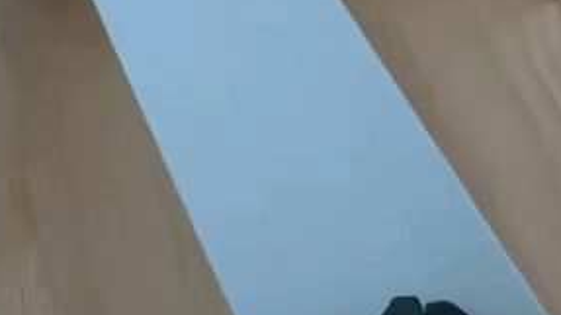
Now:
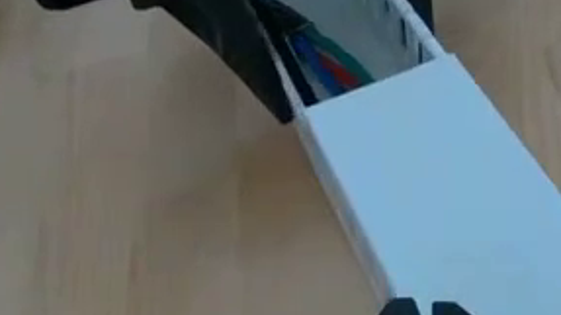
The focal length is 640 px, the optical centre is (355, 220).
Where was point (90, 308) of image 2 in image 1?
out of view
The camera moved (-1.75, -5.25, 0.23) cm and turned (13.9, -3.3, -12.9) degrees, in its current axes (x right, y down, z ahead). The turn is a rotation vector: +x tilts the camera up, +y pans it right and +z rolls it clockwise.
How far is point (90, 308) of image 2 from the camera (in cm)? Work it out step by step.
Same point in image 1: out of view, so can't triangulate
Estimated depth ~ 24.1 cm
